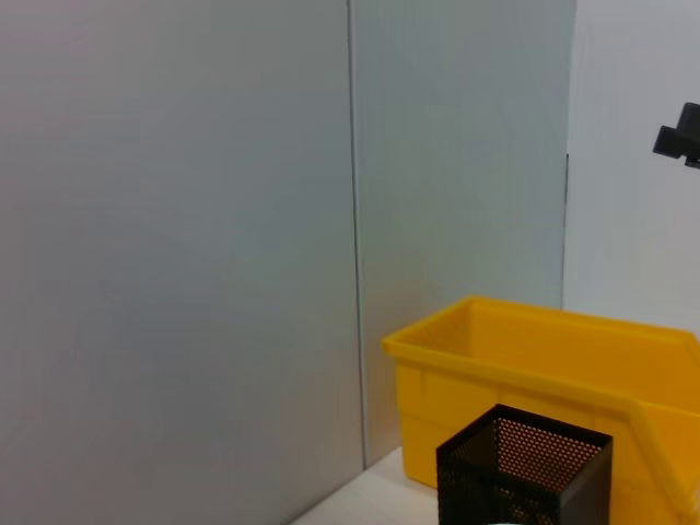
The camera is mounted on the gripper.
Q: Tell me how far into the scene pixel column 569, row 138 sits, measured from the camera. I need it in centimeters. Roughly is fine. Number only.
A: 78
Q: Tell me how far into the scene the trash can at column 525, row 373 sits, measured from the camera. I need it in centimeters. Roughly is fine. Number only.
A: 43
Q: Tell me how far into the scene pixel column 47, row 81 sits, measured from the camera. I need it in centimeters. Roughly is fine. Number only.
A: 32
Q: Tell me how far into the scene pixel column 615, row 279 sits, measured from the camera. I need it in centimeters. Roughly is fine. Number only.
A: 79
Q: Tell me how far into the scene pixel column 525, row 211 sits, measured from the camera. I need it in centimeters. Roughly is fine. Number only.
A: 72
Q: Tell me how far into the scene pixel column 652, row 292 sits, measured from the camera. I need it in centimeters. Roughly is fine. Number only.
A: 77
